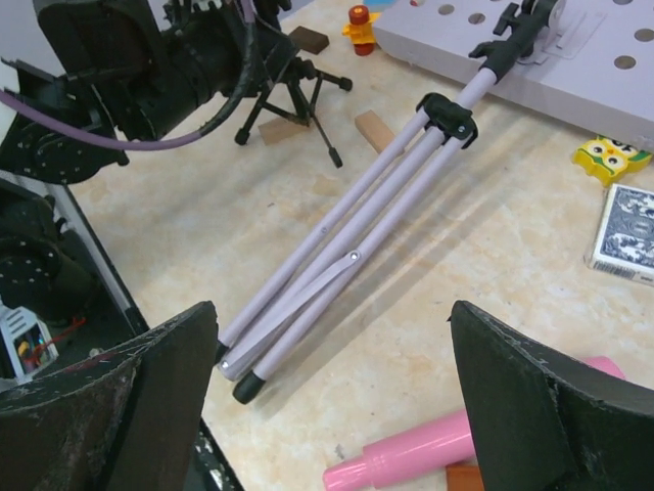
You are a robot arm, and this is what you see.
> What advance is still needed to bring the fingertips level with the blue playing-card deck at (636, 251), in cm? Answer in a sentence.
The along-axis distance from the fingertips to the blue playing-card deck at (636, 251) works out to 16.7cm.
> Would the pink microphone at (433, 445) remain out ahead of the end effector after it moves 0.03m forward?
No.
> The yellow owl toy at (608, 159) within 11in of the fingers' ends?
No.
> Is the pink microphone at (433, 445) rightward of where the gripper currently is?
Yes.
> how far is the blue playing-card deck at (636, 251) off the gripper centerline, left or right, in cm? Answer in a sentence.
Laterally, the blue playing-card deck at (636, 251) lies away from the gripper tips by 26.1cm right.
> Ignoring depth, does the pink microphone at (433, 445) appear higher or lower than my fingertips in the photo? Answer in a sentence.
The pink microphone at (433, 445) is lower in the photo.
